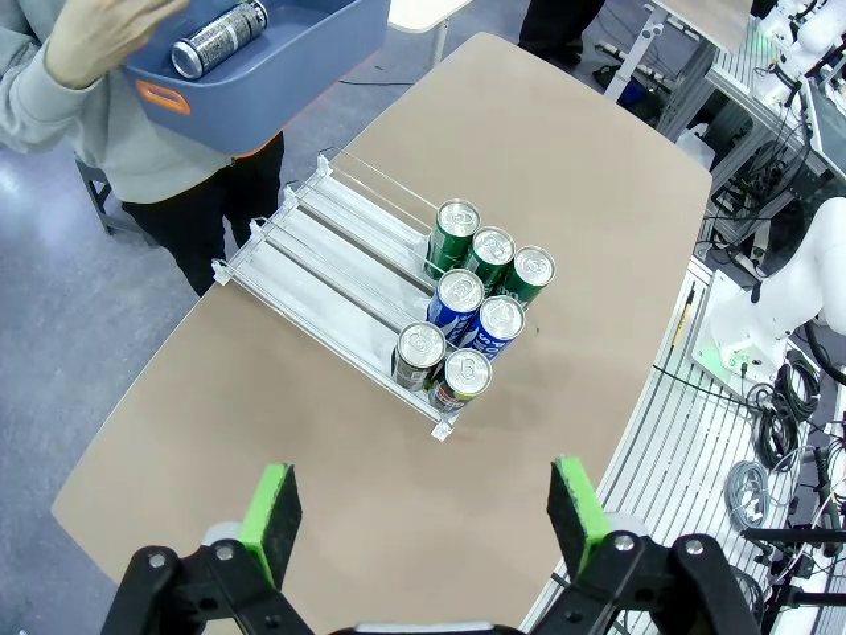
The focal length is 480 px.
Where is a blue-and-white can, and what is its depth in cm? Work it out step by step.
Location: (497, 323)
Endpoints: (481, 352), (512, 298)
Size in pixels = √((512 − 481)² + (352 − 298)²) = 62 px
Actual size ≈ 7.0 cm
Distance = focal length × actual size / size in pixels = 480 × 7.0 / 62 = 54.2 cm
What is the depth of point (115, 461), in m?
0.513
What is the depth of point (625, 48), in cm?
246.6
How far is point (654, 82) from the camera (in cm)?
229.4
